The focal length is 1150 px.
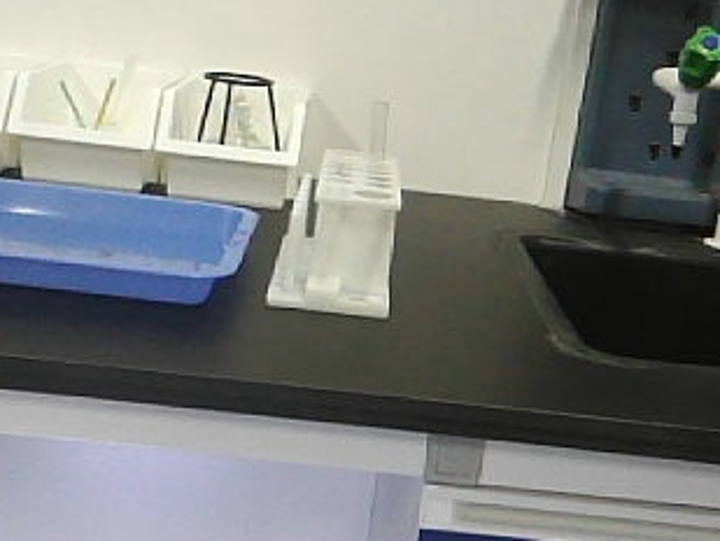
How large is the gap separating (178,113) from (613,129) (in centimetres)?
53.3

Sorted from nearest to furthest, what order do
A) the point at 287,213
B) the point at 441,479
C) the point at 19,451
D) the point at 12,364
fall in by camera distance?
the point at 12,364, the point at 441,479, the point at 19,451, the point at 287,213

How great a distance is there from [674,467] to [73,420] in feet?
1.338

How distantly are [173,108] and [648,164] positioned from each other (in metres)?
0.592

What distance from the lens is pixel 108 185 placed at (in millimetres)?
1264

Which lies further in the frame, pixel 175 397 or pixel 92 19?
pixel 92 19

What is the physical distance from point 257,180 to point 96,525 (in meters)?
0.407

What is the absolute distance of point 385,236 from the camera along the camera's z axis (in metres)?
0.940

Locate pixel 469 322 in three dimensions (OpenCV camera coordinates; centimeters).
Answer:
(8.8, 4.3, 93.3)

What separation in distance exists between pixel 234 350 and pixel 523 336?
0.800ft

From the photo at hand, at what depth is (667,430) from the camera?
76.0cm

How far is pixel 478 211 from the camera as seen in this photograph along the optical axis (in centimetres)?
139.1

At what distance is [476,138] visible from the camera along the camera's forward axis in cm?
146.9

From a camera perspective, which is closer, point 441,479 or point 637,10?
point 441,479

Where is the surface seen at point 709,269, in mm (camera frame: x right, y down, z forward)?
(386, 0, 1283)

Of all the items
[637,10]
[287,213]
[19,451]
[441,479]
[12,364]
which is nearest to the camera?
[12,364]

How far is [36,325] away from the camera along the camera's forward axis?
0.807 meters

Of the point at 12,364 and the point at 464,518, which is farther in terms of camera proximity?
the point at 464,518

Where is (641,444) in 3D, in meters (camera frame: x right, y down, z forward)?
(0.187, 0.116, 0.764)

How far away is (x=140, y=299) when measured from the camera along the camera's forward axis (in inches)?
34.99

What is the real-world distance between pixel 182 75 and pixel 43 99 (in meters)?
0.192

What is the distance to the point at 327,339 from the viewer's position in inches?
33.57

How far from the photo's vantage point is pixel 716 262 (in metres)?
1.284
